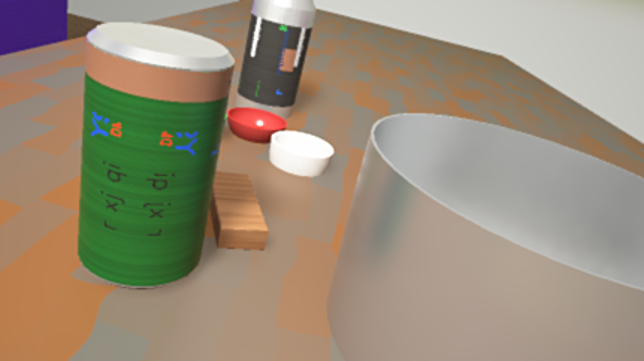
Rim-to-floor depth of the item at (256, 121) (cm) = 1.5
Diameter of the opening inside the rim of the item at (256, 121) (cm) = 5.8
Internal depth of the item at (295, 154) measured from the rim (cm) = 1.7
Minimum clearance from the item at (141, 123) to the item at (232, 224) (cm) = 1.2
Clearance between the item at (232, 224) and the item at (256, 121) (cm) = 10.0
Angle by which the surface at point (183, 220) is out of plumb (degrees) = 0
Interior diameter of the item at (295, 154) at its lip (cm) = 5.3
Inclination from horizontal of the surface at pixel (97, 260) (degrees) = 90
